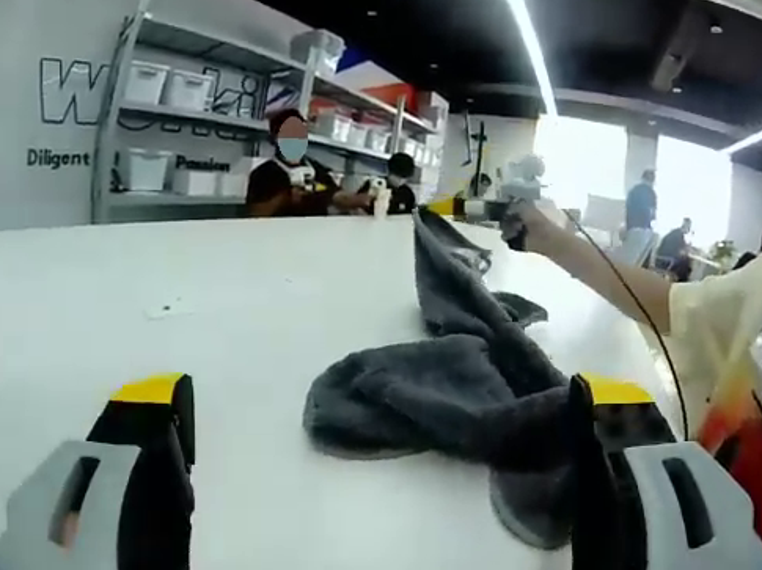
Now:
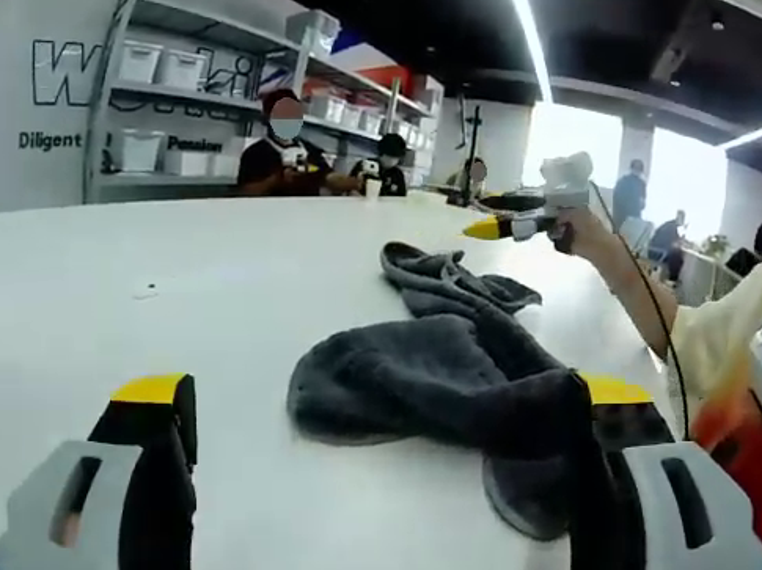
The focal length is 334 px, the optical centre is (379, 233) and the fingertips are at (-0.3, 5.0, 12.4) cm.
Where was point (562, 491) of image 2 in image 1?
[566, 501]
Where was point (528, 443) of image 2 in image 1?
[535, 457]
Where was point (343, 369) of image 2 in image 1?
[356, 389]
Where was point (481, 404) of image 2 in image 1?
[488, 421]
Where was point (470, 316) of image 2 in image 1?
[482, 334]
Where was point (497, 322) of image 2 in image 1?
[509, 339]
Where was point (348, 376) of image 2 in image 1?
[360, 395]
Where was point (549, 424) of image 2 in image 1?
[554, 437]
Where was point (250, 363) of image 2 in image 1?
[266, 382]
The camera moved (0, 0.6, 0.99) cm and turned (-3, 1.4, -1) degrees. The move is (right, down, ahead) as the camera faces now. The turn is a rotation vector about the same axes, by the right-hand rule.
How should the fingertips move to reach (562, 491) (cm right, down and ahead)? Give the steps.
In image 1: (566, 501)
Lens distortion: too large to triangulate
Estimated depth ≈ 12.7 cm
Right of the camera ≈ 10.6 cm
Down from the camera ≈ 14.9 cm
Offset = (right, down, depth) − fingertips = (10.6, 14.9, 12.7) − (-0.3, 5.0, 12.4) = (10.9, 9.9, 0.3) cm
Between the fingers? no
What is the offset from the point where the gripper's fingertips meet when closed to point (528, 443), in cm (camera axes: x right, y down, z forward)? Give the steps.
In image 1: (535, 457)
Lens distortion: too large to triangulate
Estimated depth ≈ 17.2 cm
Right of the camera ≈ 9.8 cm
Down from the camera ≈ 13.8 cm
Offset = (right, down, depth) − fingertips = (9.8, 13.8, 17.2) − (-0.3, 5.0, 12.4) = (10.1, 8.8, 4.8) cm
Between the fingers? no
